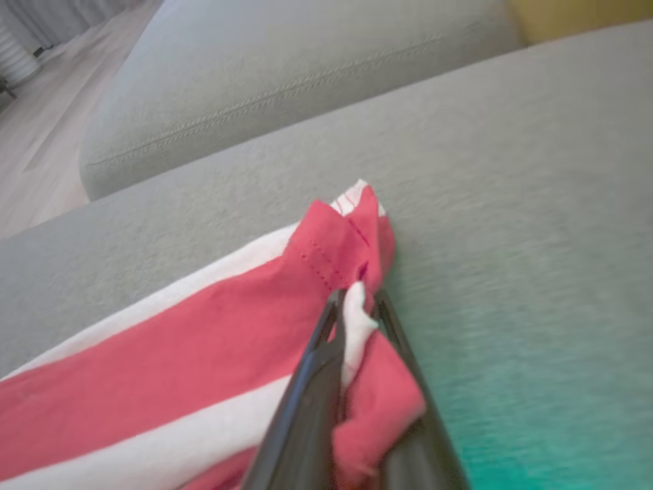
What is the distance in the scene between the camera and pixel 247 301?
0.120m

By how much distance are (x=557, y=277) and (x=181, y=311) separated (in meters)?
0.136

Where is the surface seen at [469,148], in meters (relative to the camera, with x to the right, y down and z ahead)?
(0.069, -0.047, 0.161)

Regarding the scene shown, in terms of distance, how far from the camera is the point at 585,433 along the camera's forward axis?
7.8 cm

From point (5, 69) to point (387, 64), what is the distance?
320.9cm

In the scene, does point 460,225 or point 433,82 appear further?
point 433,82

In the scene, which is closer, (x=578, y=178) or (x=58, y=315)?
(x=578, y=178)

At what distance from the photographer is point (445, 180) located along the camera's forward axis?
5.93 inches

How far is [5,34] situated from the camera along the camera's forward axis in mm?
2391

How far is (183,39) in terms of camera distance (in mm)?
475

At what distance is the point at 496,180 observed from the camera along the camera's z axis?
0.141 meters

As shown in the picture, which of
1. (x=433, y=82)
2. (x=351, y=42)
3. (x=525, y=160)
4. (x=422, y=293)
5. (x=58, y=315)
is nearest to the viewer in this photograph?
(x=422, y=293)

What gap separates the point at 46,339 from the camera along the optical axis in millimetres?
165

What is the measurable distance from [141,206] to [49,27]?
389.9cm

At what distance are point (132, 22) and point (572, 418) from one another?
325.2 centimetres

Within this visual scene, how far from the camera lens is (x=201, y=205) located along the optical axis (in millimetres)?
199

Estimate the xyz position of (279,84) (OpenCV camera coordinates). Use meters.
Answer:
(-0.048, -0.167, 0.366)

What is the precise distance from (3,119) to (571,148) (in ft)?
9.627

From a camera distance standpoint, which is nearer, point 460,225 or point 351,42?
point 460,225

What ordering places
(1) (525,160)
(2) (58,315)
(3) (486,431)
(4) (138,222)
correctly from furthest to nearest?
(4) (138,222), (2) (58,315), (1) (525,160), (3) (486,431)

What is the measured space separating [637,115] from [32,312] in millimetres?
317

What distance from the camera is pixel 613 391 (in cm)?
8.2

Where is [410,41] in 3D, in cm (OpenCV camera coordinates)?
(8.5, -20.4, 34.5)
